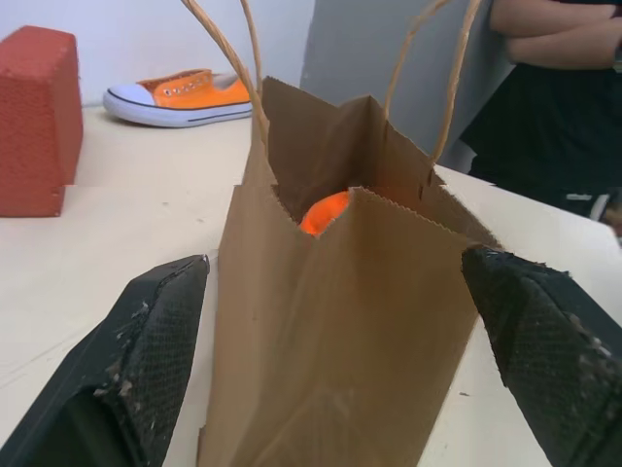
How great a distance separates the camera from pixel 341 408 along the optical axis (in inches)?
5.19

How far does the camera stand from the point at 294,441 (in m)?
0.131

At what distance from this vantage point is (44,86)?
0.260 meters

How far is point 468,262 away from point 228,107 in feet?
1.943

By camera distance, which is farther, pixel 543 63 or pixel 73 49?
pixel 543 63

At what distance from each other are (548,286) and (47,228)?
34.6 centimetres

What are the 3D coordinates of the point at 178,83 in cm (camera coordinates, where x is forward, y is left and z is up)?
(55.8, 19.4, 22.3)

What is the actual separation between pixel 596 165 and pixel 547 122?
0.498ft

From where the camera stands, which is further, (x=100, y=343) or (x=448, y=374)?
(x=448, y=374)

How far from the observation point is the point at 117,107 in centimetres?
50.1

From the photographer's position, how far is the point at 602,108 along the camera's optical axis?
83.4cm

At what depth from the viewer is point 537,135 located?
895mm

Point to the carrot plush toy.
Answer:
(327, 209)

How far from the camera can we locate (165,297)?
2.86 inches

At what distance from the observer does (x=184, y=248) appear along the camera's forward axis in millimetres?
326

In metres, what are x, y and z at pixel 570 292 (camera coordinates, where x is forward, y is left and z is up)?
(0.070, -0.048, -0.010)

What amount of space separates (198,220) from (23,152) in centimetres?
14.4

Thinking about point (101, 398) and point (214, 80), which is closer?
point (101, 398)
